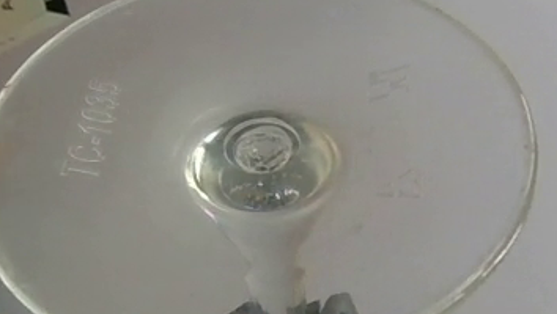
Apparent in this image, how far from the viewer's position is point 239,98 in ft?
0.485

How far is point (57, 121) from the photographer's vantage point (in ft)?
0.446

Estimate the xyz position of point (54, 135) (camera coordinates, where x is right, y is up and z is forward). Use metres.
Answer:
(-0.043, 0.004, 0.134)

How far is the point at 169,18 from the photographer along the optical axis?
150 millimetres

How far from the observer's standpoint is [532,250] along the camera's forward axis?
25.98 inches

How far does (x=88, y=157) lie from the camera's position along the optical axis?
0.135 meters

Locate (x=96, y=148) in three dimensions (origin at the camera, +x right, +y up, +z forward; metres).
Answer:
(-0.035, 0.002, 0.137)

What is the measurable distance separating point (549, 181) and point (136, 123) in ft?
1.945

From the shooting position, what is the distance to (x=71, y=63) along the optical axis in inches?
5.60

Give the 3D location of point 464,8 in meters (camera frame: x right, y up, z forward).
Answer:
(0.186, 0.147, 0.664)

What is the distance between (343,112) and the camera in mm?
142

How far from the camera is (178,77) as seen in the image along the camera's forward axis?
0.484 ft

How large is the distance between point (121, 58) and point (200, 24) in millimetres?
18

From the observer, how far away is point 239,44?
5.90 inches
